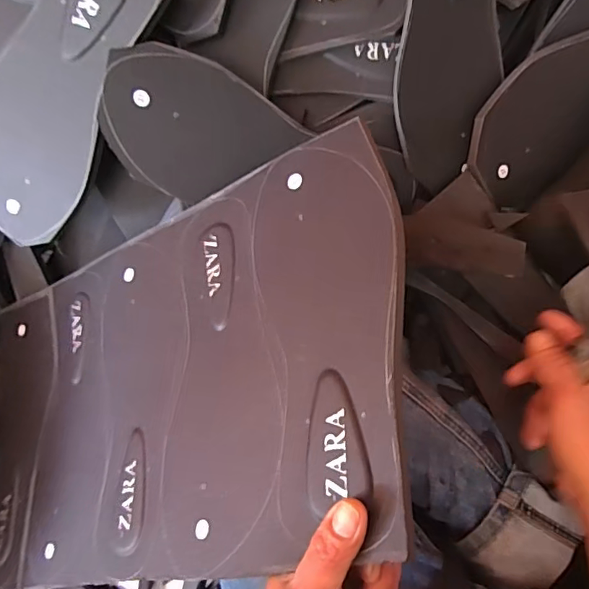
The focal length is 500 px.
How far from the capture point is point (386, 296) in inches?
10.86

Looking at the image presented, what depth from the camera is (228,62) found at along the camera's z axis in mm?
417

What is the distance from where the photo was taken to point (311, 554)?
0.24 meters

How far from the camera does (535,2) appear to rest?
1.438 ft

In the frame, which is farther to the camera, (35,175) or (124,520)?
(35,175)

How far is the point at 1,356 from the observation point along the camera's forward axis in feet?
1.76

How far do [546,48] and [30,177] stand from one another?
437 mm

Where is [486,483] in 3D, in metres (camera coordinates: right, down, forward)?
(0.166, 0.164, 0.408)

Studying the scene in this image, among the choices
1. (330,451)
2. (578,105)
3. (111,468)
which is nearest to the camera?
(330,451)

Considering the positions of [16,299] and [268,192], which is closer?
[268,192]

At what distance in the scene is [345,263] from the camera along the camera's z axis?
11.88 inches

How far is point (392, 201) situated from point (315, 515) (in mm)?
180

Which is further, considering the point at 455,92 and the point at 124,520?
the point at 455,92

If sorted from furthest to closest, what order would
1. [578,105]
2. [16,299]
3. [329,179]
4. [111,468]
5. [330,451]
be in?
1. [16,299]
2. [578,105]
3. [111,468]
4. [329,179]
5. [330,451]

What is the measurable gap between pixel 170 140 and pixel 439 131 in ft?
0.72

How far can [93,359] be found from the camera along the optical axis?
0.44 metres

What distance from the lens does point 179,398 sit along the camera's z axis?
0.35 metres

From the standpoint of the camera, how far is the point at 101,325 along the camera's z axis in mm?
444

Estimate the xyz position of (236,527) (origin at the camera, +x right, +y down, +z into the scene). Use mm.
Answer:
(-32, 134, 287)

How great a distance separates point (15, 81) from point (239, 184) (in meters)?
0.19

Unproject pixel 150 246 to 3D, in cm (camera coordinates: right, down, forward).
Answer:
(-11.3, -3.7, 42.3)

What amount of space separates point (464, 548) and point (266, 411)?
0.818ft

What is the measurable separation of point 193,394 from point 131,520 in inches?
3.79
